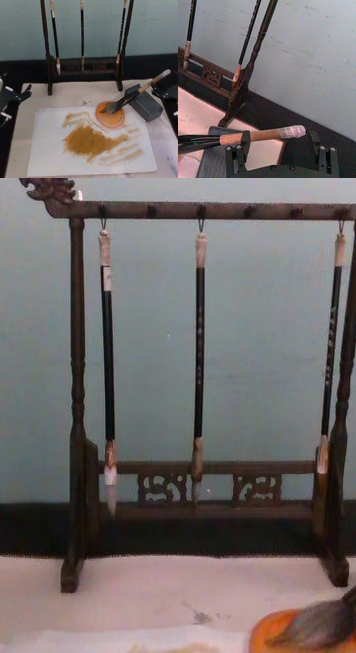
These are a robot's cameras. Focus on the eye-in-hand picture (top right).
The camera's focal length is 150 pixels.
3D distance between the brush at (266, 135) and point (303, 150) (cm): 19
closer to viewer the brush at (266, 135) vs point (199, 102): brush at (266, 135)
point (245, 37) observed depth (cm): 44
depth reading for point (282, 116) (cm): 43
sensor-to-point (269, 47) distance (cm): 43
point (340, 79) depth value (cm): 40
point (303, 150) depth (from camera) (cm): 34
